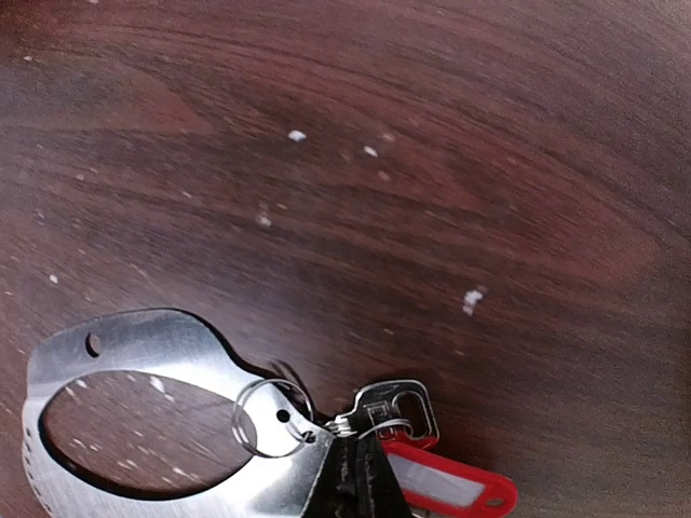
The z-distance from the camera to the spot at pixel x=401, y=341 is 9.7 centimetres.
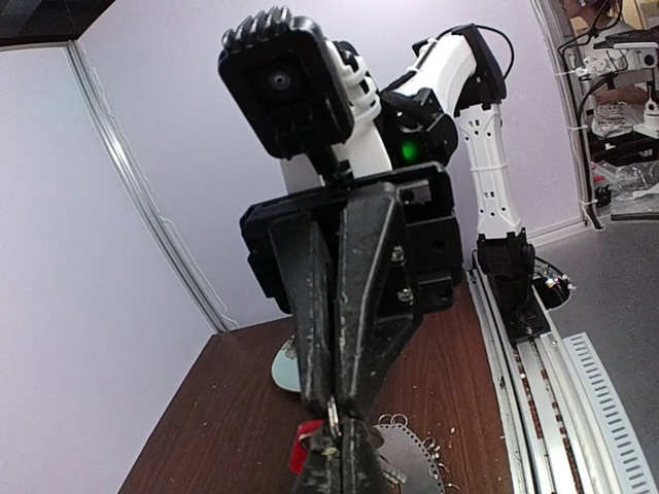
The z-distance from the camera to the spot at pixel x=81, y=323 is 57.4 centimetres.
